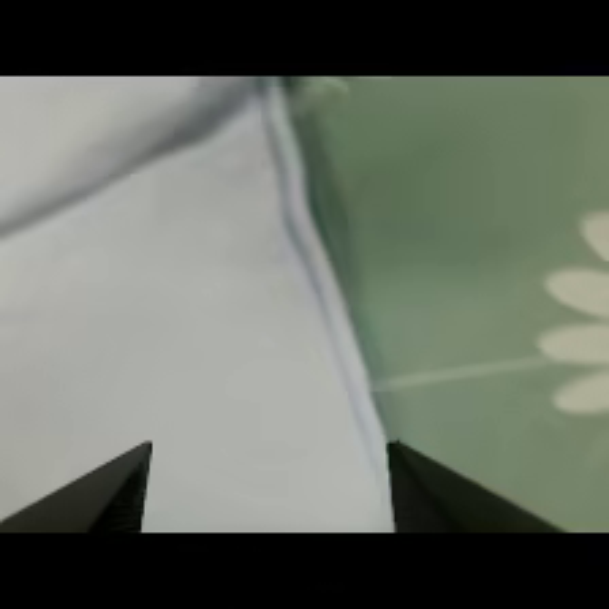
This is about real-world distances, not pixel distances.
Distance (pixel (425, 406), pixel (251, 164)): 11.6 centimetres
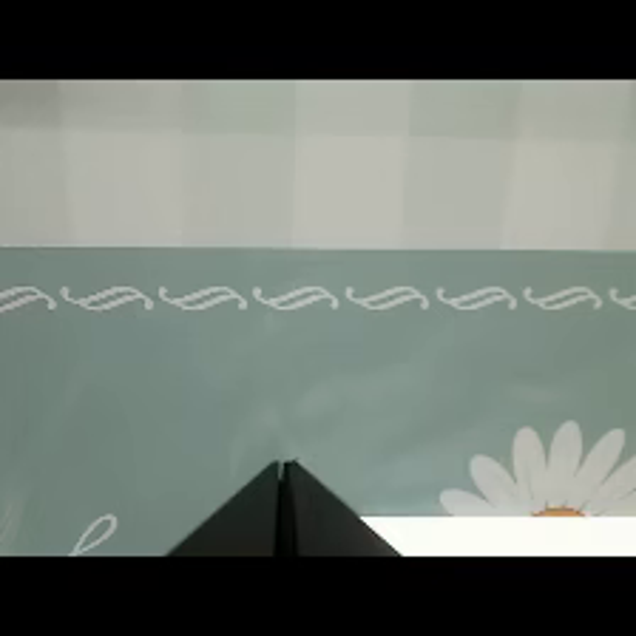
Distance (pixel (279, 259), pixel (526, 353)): 11.4 centimetres
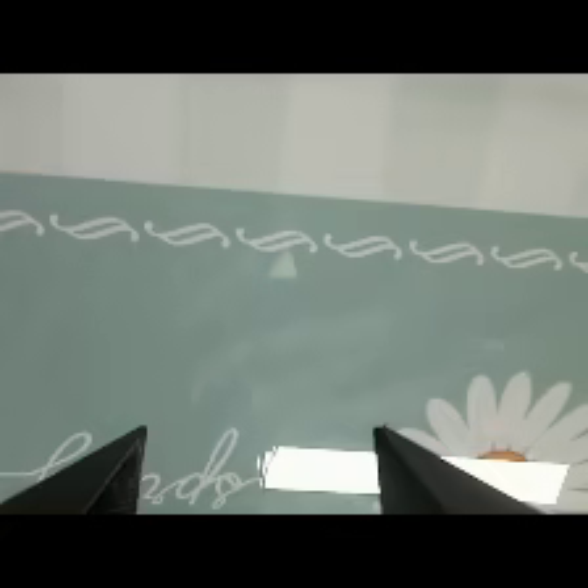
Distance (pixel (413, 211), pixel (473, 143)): 3.6 centimetres
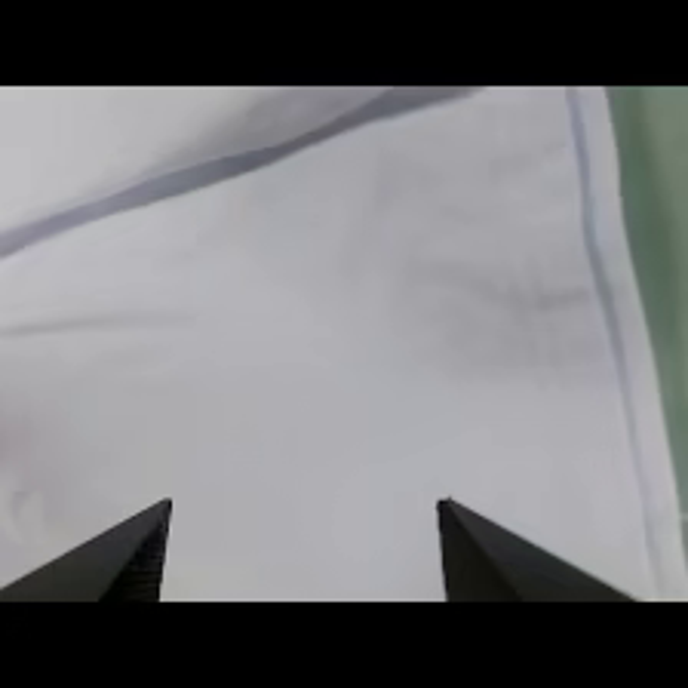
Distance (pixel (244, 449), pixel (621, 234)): 16.4 centimetres
